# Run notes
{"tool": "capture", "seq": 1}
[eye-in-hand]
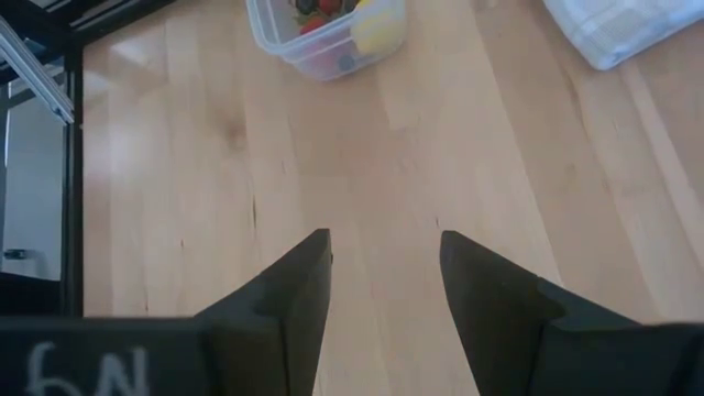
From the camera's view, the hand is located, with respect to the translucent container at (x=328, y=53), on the right.
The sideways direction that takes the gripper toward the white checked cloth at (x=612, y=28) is right.
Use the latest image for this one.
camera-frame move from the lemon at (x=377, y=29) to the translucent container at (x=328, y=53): 0.039 metres left, 0.014 metres down and 0.012 metres forward
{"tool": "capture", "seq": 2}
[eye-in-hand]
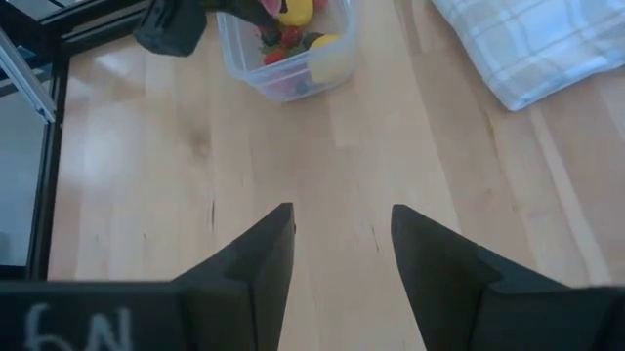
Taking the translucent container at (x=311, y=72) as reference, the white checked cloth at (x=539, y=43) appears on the right side in the photo.
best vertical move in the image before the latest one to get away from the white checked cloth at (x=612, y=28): down
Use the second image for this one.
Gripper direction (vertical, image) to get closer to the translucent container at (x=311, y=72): up.
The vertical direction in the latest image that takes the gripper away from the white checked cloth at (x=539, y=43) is down.
